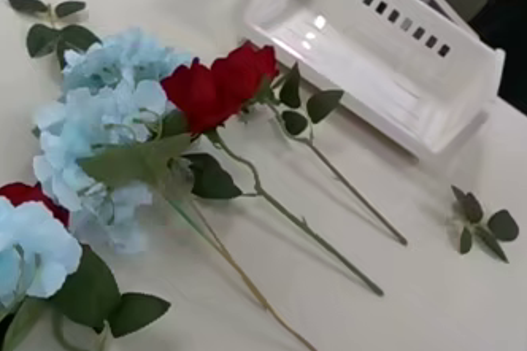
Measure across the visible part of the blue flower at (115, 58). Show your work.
True size ≈ 10.6 cm
Edges: (66, 66), (174, 50)
Apparent size = √((174 − 66)² + (66 − 50)²) = 109 px
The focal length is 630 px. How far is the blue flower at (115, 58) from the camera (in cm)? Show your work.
Depth = focal length × true size / apparent size = 630 × 10.6 / 109 = 61.3 cm
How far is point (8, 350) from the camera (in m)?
0.40
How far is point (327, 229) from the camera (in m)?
0.69
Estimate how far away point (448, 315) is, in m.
0.68
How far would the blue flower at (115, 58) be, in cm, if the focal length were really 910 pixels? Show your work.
Depth = focal length × true size / apparent size = 910 × 10.6 / 109 = 88.5 cm
